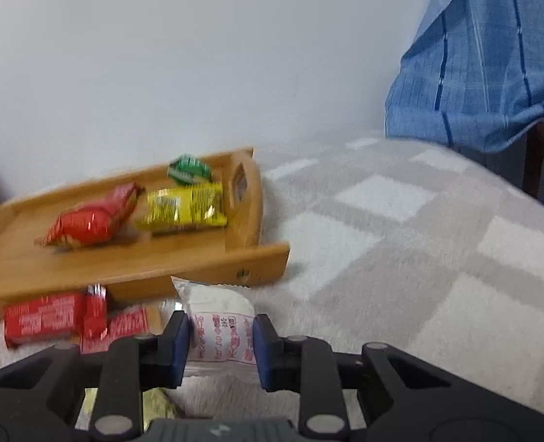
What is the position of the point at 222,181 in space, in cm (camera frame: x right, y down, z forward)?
(-5.4, -4.4, 39.9)

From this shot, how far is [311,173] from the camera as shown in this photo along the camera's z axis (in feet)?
1.40

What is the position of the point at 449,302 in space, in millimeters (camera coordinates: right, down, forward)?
(114, 50, 208)

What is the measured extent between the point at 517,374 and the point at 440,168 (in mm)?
311

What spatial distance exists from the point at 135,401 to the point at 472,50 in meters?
0.71

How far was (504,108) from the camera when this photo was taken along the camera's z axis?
0.53m

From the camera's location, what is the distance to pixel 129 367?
72mm

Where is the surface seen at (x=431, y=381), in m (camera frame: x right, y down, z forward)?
(0.038, 0.037, 0.074)

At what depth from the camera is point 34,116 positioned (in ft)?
1.99

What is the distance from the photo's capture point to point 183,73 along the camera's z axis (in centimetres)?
62.0

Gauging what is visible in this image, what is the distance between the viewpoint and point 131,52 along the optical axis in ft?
1.93

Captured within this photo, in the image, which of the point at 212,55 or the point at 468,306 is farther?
the point at 212,55

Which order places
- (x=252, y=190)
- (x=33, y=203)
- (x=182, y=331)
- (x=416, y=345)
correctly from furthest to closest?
(x=33, y=203)
(x=252, y=190)
(x=416, y=345)
(x=182, y=331)

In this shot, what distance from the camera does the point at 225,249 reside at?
27.0 centimetres

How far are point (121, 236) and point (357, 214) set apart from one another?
21.5 cm

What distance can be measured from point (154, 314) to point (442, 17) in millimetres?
698

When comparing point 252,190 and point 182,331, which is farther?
point 252,190

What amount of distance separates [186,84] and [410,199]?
0.47 meters

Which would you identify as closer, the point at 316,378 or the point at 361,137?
the point at 316,378

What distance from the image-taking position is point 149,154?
677 mm

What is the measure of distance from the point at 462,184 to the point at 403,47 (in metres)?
0.41

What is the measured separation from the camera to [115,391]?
0.06 meters

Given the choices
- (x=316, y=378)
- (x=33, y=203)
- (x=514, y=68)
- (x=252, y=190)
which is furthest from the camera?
(x=514, y=68)
